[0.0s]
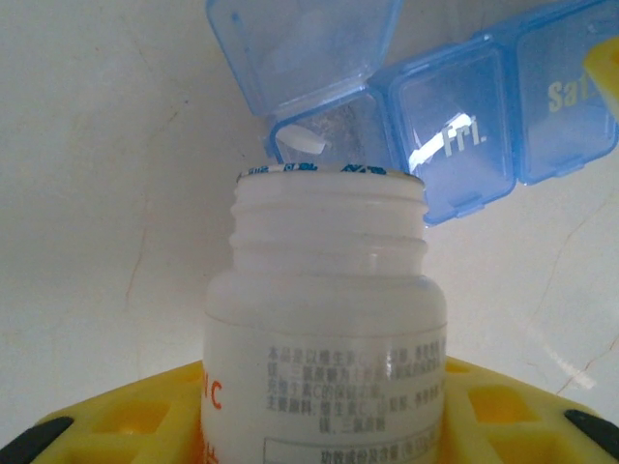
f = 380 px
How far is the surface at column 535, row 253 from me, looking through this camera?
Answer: 5.3 inches
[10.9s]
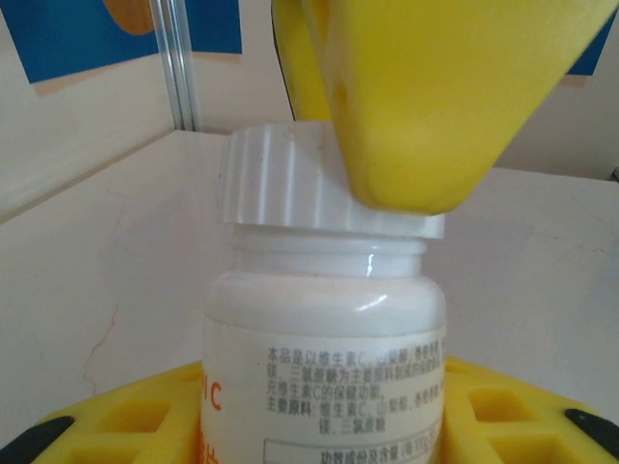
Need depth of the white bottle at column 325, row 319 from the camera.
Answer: 2.0 inches
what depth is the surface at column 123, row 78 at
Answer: 22.9 inches
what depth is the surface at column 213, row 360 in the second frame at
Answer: 2.3 inches
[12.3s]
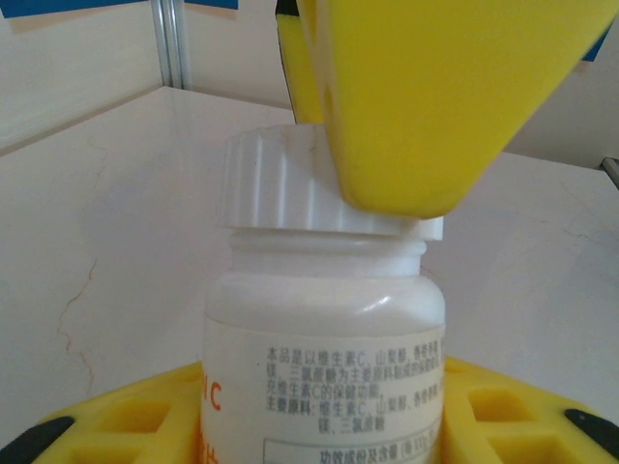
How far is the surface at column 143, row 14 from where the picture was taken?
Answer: 23.7 inches
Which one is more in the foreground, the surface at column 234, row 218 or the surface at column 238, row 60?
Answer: the surface at column 234, row 218
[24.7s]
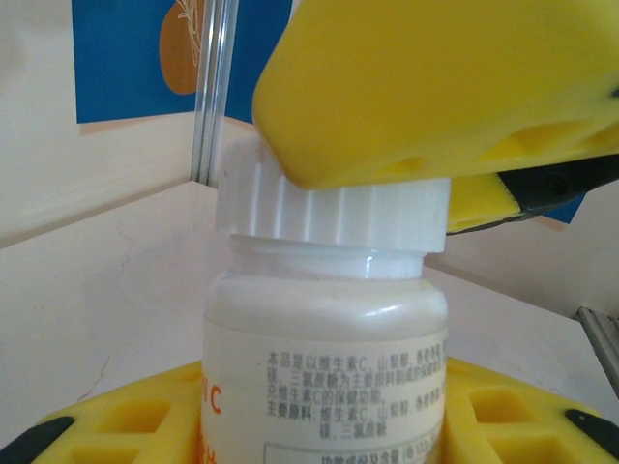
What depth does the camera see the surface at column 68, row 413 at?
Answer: 2.4 inches
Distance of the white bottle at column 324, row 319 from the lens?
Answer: 2.0 inches
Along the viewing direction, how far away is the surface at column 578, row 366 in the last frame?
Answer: 18.4 inches
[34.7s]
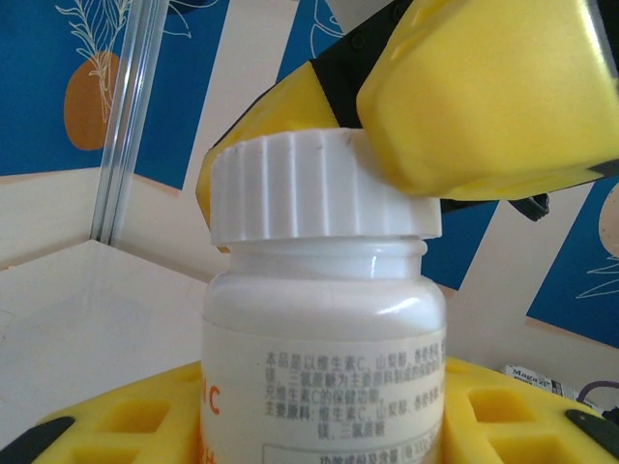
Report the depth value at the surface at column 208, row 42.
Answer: 25.1 inches
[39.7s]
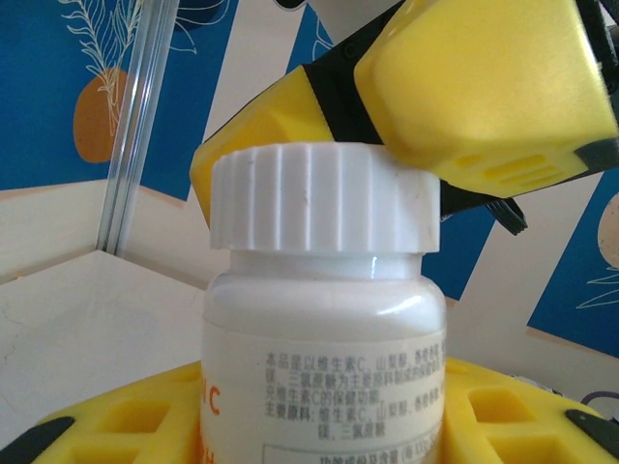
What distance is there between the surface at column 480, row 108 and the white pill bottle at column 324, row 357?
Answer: 1.6 inches
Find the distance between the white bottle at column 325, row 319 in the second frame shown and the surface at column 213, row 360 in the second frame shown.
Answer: 0.8 inches
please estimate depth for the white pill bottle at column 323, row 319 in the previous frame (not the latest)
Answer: 2.0 inches
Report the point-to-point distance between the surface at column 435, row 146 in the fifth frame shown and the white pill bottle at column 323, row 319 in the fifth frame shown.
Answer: 1.1 inches
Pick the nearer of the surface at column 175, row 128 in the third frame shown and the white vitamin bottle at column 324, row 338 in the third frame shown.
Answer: the white vitamin bottle at column 324, row 338 in the third frame shown
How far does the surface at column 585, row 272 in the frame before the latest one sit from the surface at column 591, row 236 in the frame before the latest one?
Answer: 2.5 inches
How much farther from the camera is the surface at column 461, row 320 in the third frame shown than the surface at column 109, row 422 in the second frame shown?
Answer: 8.7 inches
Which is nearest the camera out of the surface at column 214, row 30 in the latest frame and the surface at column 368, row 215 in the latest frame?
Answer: the surface at column 368, row 215 in the latest frame
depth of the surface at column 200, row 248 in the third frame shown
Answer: 12.9 inches
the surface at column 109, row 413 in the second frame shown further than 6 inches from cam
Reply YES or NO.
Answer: NO
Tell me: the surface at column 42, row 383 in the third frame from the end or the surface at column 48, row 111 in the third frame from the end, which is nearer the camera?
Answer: the surface at column 42, row 383 in the third frame from the end
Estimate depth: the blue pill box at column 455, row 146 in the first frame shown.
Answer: 3.5 inches
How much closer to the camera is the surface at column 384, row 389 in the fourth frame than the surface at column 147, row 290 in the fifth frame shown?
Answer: 20.7 inches
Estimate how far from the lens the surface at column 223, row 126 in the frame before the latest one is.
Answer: 26.1 inches
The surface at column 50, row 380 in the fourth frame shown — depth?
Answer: 11.8 inches
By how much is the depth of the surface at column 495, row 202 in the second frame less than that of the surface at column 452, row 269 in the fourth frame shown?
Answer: 7.9 inches
